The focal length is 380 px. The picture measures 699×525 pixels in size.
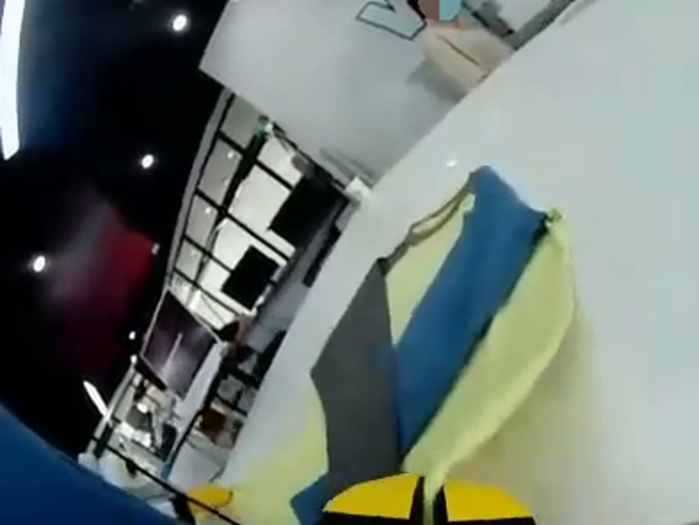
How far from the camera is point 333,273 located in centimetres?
97.4

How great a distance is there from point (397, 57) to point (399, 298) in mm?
2722

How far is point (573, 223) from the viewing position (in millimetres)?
229

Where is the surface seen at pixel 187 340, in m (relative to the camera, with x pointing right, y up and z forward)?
(-0.490, -0.218, 1.037)

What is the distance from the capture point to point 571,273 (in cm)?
19.7

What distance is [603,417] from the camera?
123 mm

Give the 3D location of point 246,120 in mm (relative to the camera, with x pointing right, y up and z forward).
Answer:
(-1227, 1645, 4036)

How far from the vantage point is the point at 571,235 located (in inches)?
8.73

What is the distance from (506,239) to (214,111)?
4567 mm

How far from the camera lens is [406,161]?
120.4 centimetres

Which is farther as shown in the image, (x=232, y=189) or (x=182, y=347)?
(x=232, y=189)

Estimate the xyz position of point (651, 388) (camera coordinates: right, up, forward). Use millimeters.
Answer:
(121, -49, 110)

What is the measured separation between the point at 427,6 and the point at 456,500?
181.7 cm

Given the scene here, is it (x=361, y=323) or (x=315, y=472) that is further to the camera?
(x=361, y=323)

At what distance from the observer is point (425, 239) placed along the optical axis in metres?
0.48

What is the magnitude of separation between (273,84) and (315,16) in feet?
2.20

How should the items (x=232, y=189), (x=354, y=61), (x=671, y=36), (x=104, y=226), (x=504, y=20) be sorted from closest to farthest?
1. (x=671, y=36)
2. (x=104, y=226)
3. (x=504, y=20)
4. (x=354, y=61)
5. (x=232, y=189)

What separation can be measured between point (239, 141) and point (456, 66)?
3.42 meters

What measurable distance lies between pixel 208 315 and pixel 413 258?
21.780 feet

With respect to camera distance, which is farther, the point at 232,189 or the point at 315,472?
the point at 232,189

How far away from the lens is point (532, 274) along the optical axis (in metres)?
0.22

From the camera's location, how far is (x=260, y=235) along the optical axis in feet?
16.48

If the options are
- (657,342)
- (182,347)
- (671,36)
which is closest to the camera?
(657,342)
